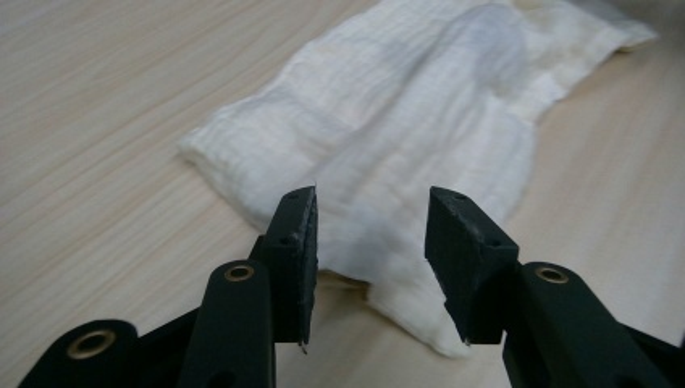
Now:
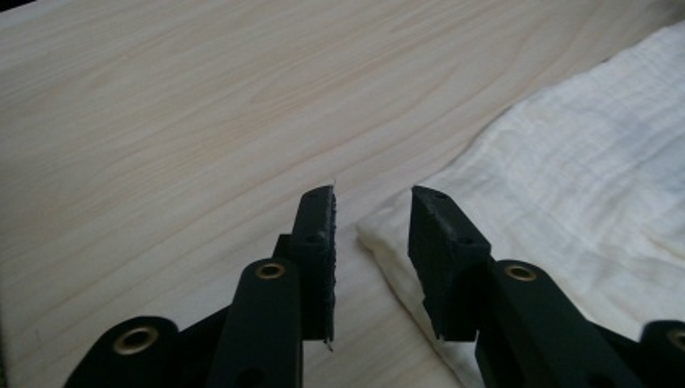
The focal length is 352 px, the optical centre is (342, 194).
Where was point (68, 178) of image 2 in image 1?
out of view
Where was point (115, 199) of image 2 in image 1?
out of view
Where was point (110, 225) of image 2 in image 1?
out of view
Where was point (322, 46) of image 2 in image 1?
[152, 25]
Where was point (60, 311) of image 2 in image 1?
out of view
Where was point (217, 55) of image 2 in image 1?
[55, 45]
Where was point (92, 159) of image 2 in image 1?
out of view
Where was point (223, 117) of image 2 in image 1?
[65, 92]
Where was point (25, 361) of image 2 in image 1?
out of view
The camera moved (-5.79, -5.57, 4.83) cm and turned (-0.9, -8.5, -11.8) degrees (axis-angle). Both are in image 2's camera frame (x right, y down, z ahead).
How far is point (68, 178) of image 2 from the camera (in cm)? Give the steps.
Match in image 1: out of view, so can't triangulate
Depth by eye ≈ 17.3 cm
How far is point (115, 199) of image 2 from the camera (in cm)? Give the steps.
Match in image 1: out of view, so can't triangulate
Depth by eye ≈ 16.6 cm
